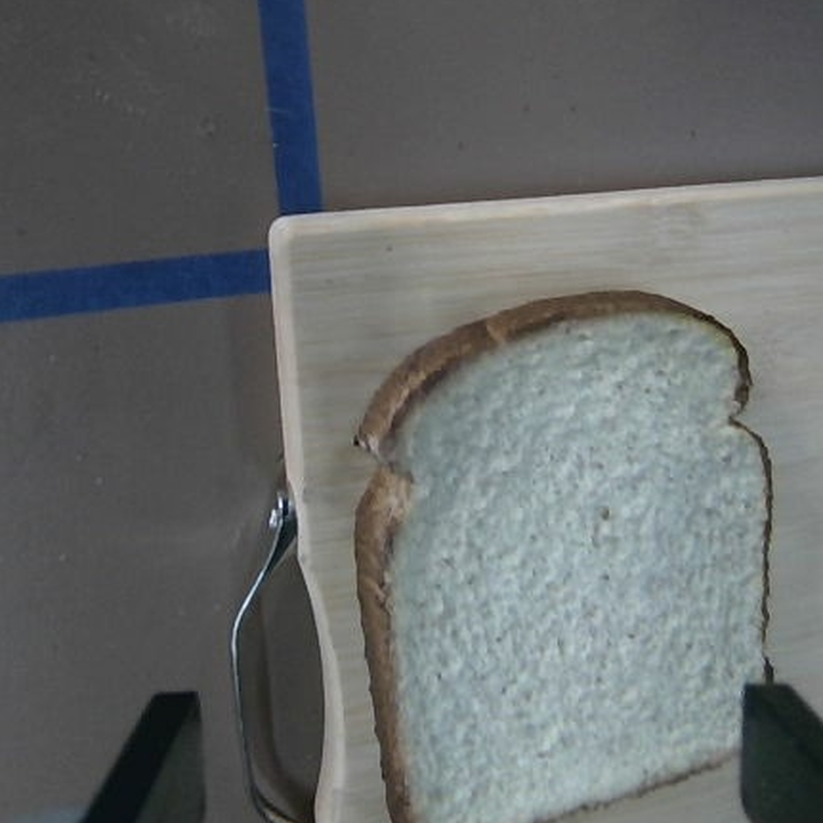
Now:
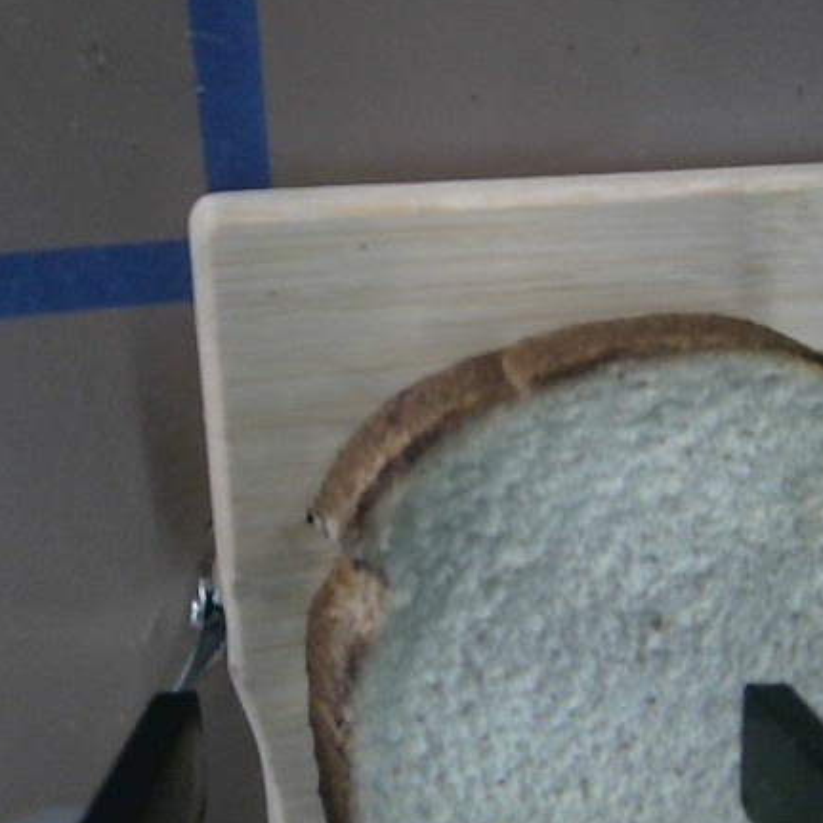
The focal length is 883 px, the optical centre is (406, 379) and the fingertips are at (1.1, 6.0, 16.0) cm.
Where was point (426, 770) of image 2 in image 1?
[444, 627]
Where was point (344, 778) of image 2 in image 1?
[386, 628]
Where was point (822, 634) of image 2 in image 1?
[730, 527]
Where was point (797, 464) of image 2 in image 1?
[698, 396]
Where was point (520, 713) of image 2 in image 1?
[510, 584]
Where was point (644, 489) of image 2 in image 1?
[589, 414]
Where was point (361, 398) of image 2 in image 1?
[391, 354]
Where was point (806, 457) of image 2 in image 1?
[705, 390]
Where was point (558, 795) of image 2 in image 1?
[541, 651]
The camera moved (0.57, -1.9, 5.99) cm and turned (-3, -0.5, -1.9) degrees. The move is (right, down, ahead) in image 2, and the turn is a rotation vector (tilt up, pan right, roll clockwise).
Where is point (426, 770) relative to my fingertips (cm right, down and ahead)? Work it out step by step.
In image 1: (444, 627)
Lens distortion: small
Corrected for the turn = (444, 627) rotated by (3, 0.5, 1.9) degrees = (444, 579)
Parallax in y = 579 - 770 = -191 px
Pixels from centre = 579 - 379 = 200 px
Depth = (focal length * move down - pixels from centre * move ahead) / parallax = (883 * (-1.9) - 200 * 5.99) / (-191) = (-1677.7 - 1198) / (-191) = -2875.7 / (-191) = 15.1 cm
Right of the camera = (x - centre x) * depth / focal length = (426 - 406) * 15.1 / 883 = 0.3 cm
Down from the camera = (y - centre y) * depth / focal length = (770 - 379) * 15.1 / 883 = 6.7 cm
From the fingertips = (right, down, depth) - fingertips = (0.3, 6.7, 15.1) - (1.1, 6.0, 16.0) = (-0.8, 0.7, -0.9) cm
Would the fingertips close on that exact spot? yes
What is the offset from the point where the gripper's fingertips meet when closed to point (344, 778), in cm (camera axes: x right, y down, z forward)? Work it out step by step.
In image 1: (386, 628)
Lens distortion: small
Corrected for the turn = (386, 628) rotated by (3, 0.5, 1.9) degrees = (387, 578)
Parallax in y = 578 - 778 = -200 px
Pixels from centre = 578 - 379 = 199 px
Depth = (focal length * move down - pixels from centre * move ahead) / parallax = (883 * (-1.9) - 199 * 5.99) / (-200) = (-1677.7 - 1192.01) / (-200) = -2869.71 / (-200) = 14.3 cm
Right of the camera = (x - centre x) * depth / focal length = (344 - 406) * 14.3 / 883 = -1.0 cm
Down from the camera = (y - centre y) * depth / focal length = (778 - 379) * 14.3 / 883 = 6.5 cm
From the fingertips = (right, down, depth) - fingertips = (-1.0, 6.5, 14.3) - (1.1, 6.0, 16.0) = (-2.1, 0.5, -1.7) cm
Would the fingertips close on that exact spot? maybe
